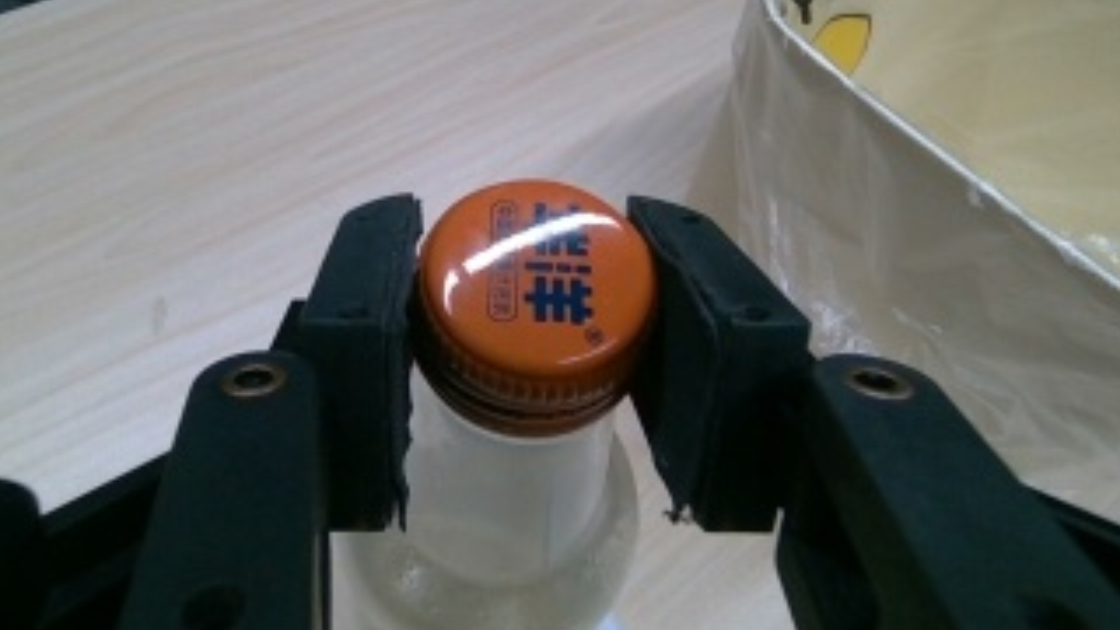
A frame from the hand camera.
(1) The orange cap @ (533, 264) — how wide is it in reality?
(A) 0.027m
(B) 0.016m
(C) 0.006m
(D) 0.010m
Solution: A
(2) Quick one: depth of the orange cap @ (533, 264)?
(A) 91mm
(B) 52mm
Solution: A
